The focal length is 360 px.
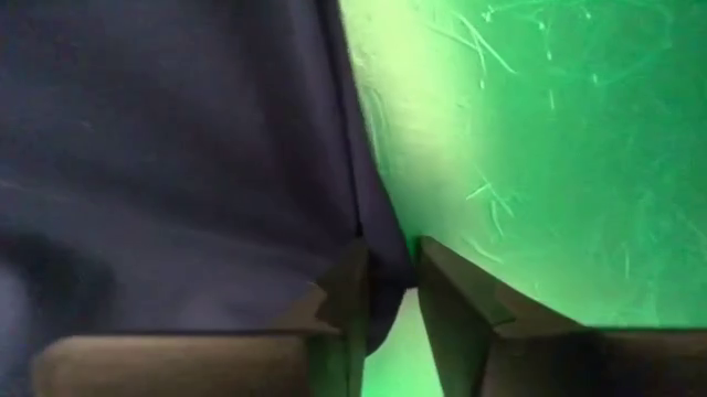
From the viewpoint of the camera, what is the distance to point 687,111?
105 mm

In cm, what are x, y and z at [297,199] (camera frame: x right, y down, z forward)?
(-1.5, 0.0, 10.4)

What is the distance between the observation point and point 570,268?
0.11 metres

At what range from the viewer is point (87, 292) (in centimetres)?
10.7

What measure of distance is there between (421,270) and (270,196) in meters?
0.05

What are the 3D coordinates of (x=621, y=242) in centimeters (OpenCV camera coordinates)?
(8.5, 1.4, 11.2)

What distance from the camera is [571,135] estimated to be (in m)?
0.10

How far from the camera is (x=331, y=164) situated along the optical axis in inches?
4.00

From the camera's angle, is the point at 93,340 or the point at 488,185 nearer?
the point at 93,340

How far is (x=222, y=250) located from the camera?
10.6 centimetres

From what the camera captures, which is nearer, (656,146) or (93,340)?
(93,340)

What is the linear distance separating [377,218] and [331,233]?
0.01 m

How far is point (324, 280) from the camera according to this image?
0.248 feet

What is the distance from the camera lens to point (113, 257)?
0.11 meters

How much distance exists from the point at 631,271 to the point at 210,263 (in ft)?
0.43

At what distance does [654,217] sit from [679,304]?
0.108 feet

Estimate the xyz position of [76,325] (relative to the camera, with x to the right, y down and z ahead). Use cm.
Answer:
(-8.4, 3.9, 10.8)

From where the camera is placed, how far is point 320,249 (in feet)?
0.35

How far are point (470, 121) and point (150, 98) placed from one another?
8.9cm

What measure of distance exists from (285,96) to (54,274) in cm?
8.7
